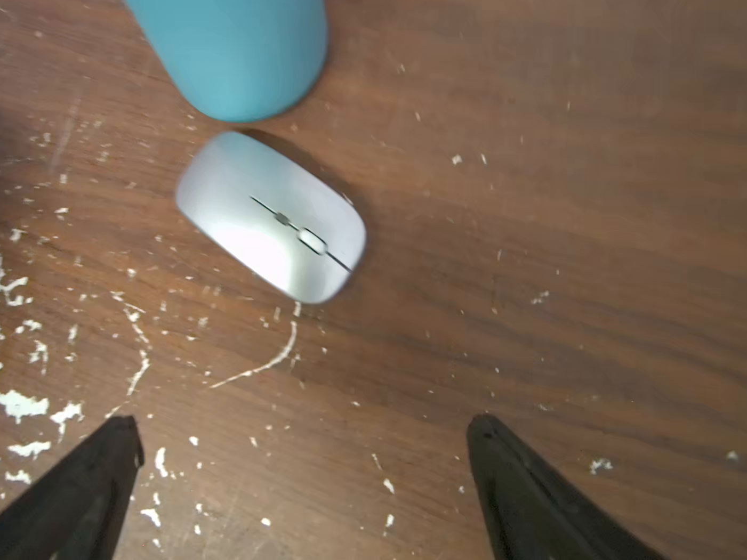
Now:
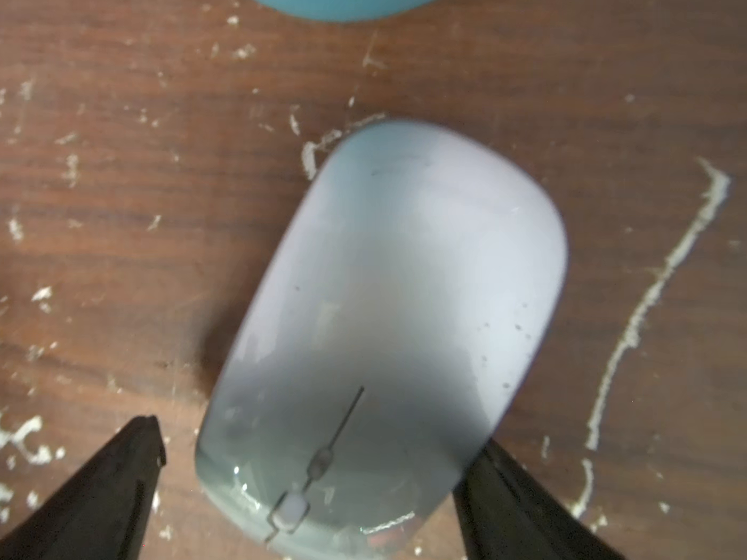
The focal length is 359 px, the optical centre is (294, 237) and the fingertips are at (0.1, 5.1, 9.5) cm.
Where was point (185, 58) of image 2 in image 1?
[168, 125]
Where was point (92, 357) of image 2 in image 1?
[73, 245]
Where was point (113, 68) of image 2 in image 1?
[137, 123]
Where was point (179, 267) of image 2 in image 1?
[135, 207]
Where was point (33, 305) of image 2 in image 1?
[54, 215]
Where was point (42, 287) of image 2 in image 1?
[63, 207]
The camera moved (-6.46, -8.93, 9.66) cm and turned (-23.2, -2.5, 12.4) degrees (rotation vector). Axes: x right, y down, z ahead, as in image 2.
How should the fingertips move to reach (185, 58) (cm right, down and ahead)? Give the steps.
Match in image 1: (168, 125)
Lens distortion: small, but non-square pixels can throw off triangulation
Estimated depth ≈ 9.3 cm
Right of the camera ≈ -2.8 cm
Down from the camera ≈ -4.3 cm
From the fingertips = (right, down, depth) - fingertips = (-2.8, -4.3, 9.3) - (0.1, 5.1, 9.5) = (-2.9, -9.4, -0.2) cm
If I closed now, would that point be between the fingertips? no
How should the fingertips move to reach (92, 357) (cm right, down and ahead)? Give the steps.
Match in image 1: (73, 245)
Lens distortion: small
Corrected for the turn = (73, 245) rotated by (23.2, 2.5, -12.4) degrees = (75, 145)
Shift in y = 145 - 357 = -212 px
Pixels from centre = 145 - 237 = -92 px
Depth = (focal length · move down - pixels from centre · move ahead) / shift = (359 · (-8.93) - (-92) · 9.66) / (-212) = (-3205.87 - (-888.72)) / (-212) = -2317.15 / (-212) = 10.9 cm
Right of the camera ≈ -6.2 cm
Down from the camera ≈ 3.4 cm
From the fingertips = (right, down, depth) - fingertips = (-6.2, 3.4, 10.9) - (0.1, 5.1, 9.5) = (-6.3, -1.7, 1.4) cm
If I closed now, would that point be between the fingertips? no
